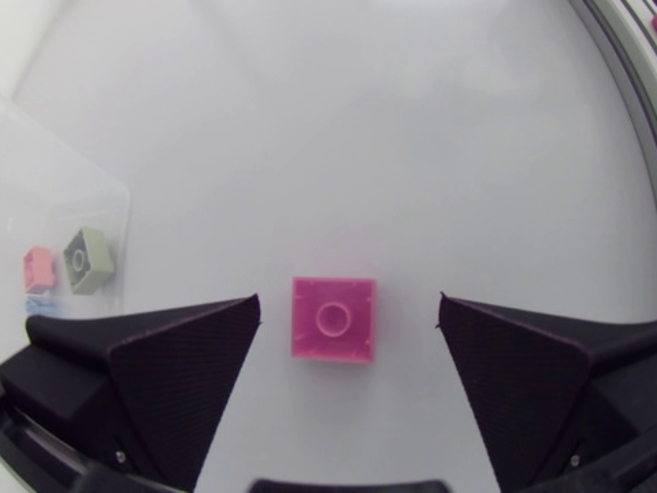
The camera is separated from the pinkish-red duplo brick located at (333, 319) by 12 cm.
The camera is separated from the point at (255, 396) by 14 cm.
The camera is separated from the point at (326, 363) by 13 cm.
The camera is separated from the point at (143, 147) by 17 cm.
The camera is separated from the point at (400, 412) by 12 cm.
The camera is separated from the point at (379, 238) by 14 cm.
